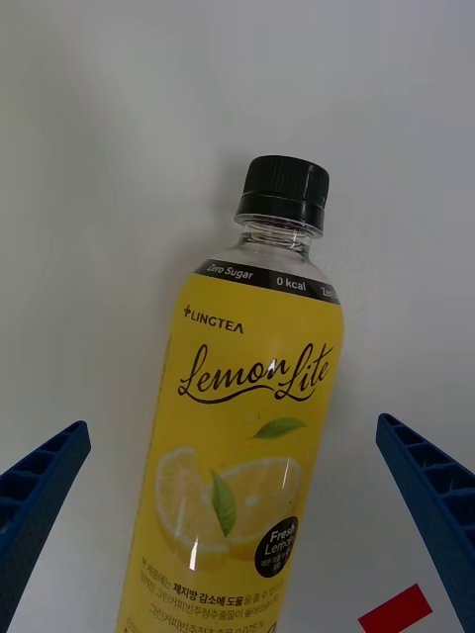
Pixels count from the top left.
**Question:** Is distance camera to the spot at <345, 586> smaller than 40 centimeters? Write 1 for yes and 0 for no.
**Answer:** 1

